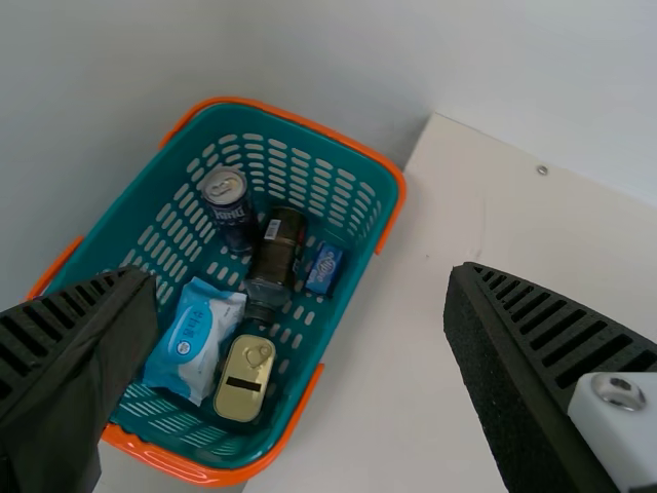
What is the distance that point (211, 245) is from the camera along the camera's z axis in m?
0.596

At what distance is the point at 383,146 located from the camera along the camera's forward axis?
2.200 feet

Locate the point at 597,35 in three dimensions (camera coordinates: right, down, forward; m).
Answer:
(0.276, -0.210, 0.406)

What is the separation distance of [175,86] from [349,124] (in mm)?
274

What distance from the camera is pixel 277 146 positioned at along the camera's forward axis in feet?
1.766

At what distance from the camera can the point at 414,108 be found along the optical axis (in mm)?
582

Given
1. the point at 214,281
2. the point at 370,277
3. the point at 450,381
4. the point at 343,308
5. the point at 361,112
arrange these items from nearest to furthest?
the point at 343,308
the point at 450,381
the point at 370,277
the point at 214,281
the point at 361,112

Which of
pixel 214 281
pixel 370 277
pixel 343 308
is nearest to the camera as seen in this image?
pixel 343 308

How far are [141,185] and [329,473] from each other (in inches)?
13.51

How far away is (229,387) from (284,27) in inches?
19.37

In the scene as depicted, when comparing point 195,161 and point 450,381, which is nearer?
point 450,381

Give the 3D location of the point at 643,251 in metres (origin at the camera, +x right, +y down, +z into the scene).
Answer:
(0.403, 0.014, 0.508)

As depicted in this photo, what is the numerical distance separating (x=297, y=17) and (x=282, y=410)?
494 millimetres

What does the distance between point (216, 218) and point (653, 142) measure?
1.751ft

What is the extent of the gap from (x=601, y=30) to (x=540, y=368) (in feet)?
1.532

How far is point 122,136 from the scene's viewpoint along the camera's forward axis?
0.502 meters

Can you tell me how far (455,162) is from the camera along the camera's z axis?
0.541m

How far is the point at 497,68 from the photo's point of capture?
479 mm

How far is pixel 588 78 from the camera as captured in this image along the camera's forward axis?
44.4 cm

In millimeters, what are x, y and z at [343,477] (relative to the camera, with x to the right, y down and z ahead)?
(14, 223, 374)

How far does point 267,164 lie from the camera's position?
1.888 ft

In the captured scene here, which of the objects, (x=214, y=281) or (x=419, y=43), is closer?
(x=419, y=43)

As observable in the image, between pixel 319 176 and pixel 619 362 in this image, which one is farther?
pixel 319 176
